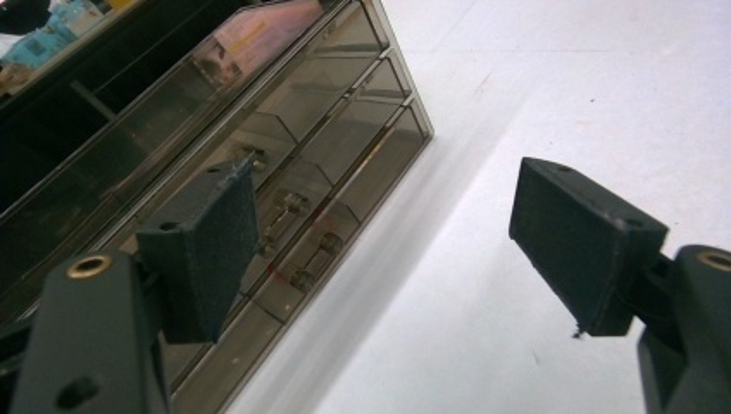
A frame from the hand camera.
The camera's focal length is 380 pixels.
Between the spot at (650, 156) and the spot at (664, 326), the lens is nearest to the spot at (664, 326).
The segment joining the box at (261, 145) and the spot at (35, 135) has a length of 160.2 cm.
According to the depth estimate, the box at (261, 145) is 16.7 cm from the camera.
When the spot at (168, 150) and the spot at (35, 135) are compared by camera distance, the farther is the spot at (35, 135).
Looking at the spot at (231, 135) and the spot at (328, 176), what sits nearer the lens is the spot at (231, 135).
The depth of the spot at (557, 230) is 9.0 cm.
